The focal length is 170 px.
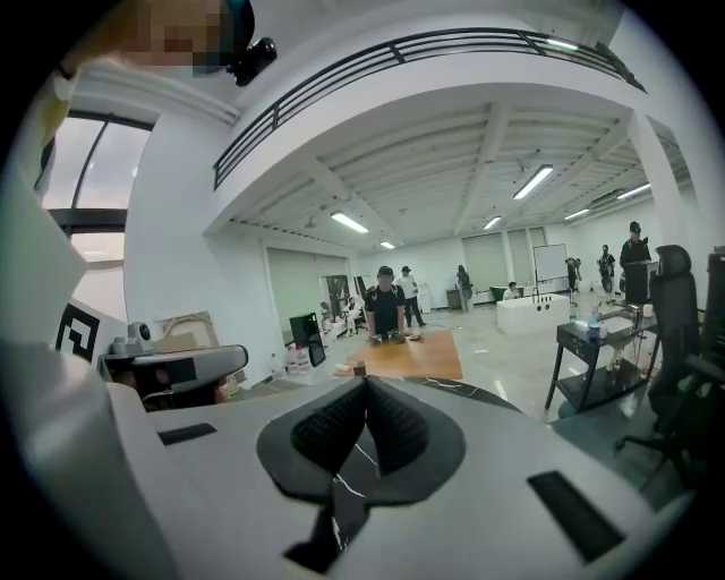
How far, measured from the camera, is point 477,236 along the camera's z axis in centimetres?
506.4

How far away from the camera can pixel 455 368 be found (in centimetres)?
111.2

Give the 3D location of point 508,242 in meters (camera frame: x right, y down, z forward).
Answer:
(4.732, -1.575, 4.630)

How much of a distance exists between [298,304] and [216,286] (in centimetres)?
198.9

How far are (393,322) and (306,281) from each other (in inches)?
120.23

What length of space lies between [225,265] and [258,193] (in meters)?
1.515

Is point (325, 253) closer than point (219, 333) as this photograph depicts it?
No

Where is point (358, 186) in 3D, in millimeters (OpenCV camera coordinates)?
(-115, -1593, 2382)

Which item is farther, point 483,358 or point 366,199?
point 366,199

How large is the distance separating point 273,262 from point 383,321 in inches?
110.48

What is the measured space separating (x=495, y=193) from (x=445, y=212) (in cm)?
127.8

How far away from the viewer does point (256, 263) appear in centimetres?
295.7

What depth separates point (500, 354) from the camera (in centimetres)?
234.6

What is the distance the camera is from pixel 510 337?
2.775 metres

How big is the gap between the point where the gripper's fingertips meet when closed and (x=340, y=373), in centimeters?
145.4

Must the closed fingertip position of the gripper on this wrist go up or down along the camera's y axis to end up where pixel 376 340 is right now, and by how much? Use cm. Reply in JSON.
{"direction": "down", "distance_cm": 53.4}

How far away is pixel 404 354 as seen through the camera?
1.546 m

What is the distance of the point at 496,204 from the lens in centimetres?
337.8

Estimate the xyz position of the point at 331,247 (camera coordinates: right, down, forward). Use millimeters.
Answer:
(-1074, -1321, 5143)

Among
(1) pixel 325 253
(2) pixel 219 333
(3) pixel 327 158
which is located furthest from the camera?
(1) pixel 325 253

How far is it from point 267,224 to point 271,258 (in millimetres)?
734

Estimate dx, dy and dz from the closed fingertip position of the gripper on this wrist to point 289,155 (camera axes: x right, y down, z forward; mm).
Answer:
(-689, -1276, 1134)

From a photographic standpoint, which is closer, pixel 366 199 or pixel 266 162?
pixel 266 162

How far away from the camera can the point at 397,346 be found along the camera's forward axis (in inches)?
70.09

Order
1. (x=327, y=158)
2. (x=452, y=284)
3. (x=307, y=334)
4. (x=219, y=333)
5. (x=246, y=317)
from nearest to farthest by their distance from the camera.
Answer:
(x=327, y=158) < (x=219, y=333) < (x=246, y=317) < (x=307, y=334) < (x=452, y=284)

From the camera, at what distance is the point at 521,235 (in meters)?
4.364

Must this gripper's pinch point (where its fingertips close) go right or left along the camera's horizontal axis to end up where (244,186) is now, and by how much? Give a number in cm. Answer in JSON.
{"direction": "left", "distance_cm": 133.7}
